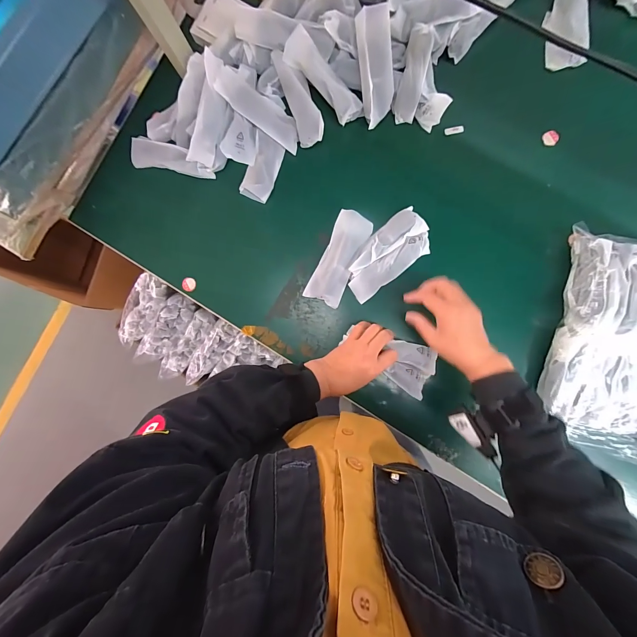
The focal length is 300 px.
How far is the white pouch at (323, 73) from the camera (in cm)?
48.4
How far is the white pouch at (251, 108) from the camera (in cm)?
49.4
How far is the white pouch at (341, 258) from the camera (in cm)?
50.2
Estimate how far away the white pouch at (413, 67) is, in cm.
48.4
